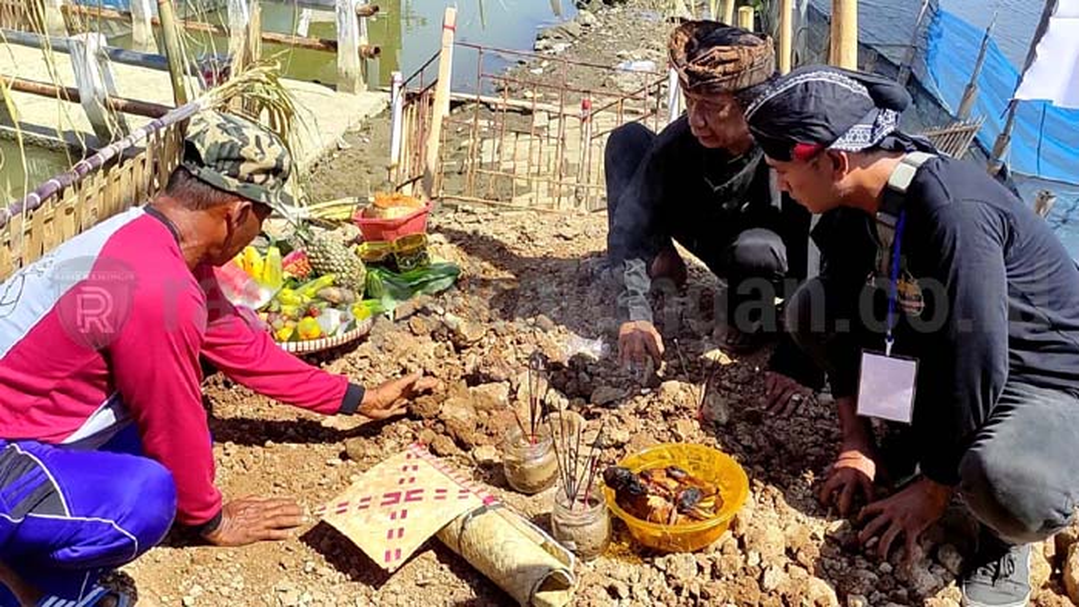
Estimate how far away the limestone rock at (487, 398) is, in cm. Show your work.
Opposite edges: (470, 396), (509, 396)
Physical span ≈ 15.5 cm
Apparent span = 509 − 470 = 39 px
Focal length ≈ 920 px
Depth = focal length × physical span ÷ apparent span = 920 × 15.5 ÷ 39 = 365.6 cm
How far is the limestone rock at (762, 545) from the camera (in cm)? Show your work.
Opposite edges: (746, 545), (785, 545)
Physical span ≈ 12.1 cm
Apparent span = 785 − 746 = 39 px
Depth = focal length × physical span ÷ apparent span = 920 × 12.1 ÷ 39 = 285.4 cm
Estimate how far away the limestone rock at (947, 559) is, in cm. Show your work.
Opposite edges: (950, 543), (950, 573)
Physical span ≈ 9.0 cm
Apparent span = 573 − 543 = 30 px
Depth = focal length × physical span ÷ apparent span = 920 × 9.0 ÷ 30 = 276.0 cm
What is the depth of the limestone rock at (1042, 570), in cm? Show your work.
Opposite edges: (1040, 543), (1040, 588)
Physical span ≈ 13.8 cm
Apparent span = 588 − 543 = 45 px
Depth = focal length × physical span ÷ apparent span = 920 × 13.8 ÷ 45 = 282.1 cm
